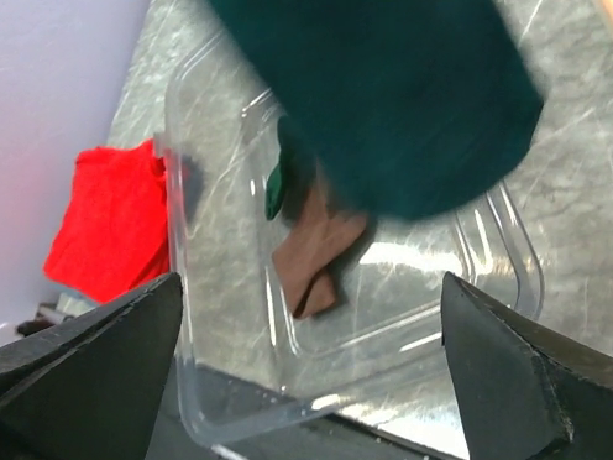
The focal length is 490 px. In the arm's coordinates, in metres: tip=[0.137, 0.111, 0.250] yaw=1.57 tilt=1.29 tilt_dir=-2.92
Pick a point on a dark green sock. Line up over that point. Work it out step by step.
Dark green sock: at (375, 32)
Going straight down, the gripper lands at: (540, 348)
Gap right in the picture ≈ 0.036 m (measured parallel to the ground, though from here the point appears left of the landing spot)
Gap up in the picture ≈ 0.068 m
Picture right, in the arm's axes = (cos(yaw), sin(yaw)) = (cos(1.57), sin(1.57)) = (0.001, 1.000)
Picture up, in the arm's axes = (-sin(yaw), cos(yaw)) = (-1.000, 0.001)
Move = gap right × picture right + gap up × picture up = 0.036 × (0.001, 1.000) + 0.068 × (-1.000, 0.001) = (-0.068, 0.036) m
Target = tip + move = (0.137, 0.111) + (-0.068, 0.036) = (0.069, 0.147) m
Distance to move = √((-0.068)² + 0.036²) = 0.077 m
Already lined up (within 0.02 m)? 0.077 ≥ 0.02, so no
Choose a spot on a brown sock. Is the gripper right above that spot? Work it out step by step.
Brown sock: at (323, 233)
Going straight down, the gripper lands at: (540, 348)
Gap right in the picture ≈ -0.177 m
Gap up in the picture ≈ 0.115 m
Picture right, in the arm's axes = (cos(yaw), sin(yaw)) = (cos(1.57), sin(1.57)) = (0.001, 1.000)
Picture up, in the arm's axes = (-sin(yaw), cos(yaw)) = (-1.000, 0.001)
Move = gap right × picture right + gap up × picture up = -0.177 × (0.001, 1.000) + 0.115 × (-1.000, 0.001) = (-0.115, -0.177) m
Target = tip + move = (0.137, 0.111) + (-0.115, -0.177) = (0.022, -0.066) m
Distance to move = √((-0.115)² + (-0.177)²) = 0.211 m
Lined up (within 0.02 m)? 0.211 ≥ 0.02, so no
